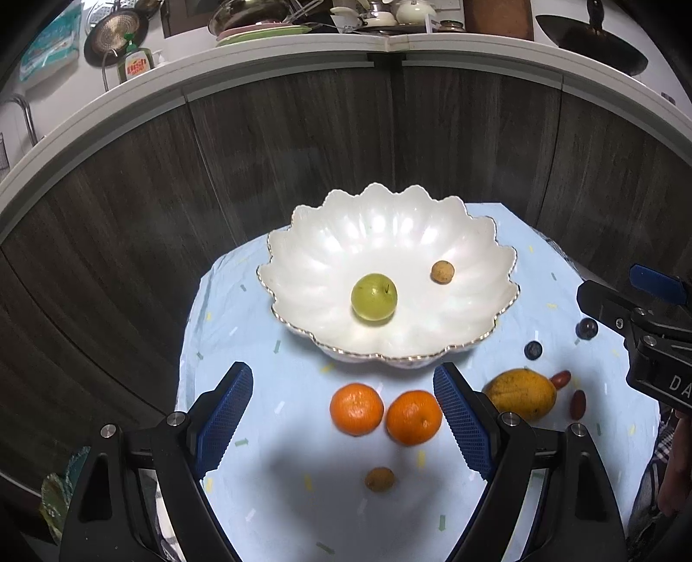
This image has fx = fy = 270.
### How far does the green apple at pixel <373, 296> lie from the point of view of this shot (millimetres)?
Depth: 256 mm.

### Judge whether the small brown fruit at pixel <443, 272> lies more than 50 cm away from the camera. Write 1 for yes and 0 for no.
0

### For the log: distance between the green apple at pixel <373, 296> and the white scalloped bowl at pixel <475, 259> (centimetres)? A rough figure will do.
15 cm

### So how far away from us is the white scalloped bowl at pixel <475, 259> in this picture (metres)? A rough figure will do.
It's about 0.30 m away.

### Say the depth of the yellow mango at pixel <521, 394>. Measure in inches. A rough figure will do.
7 in from the camera.

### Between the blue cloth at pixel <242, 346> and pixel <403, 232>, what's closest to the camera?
Going with the blue cloth at pixel <242, 346>.

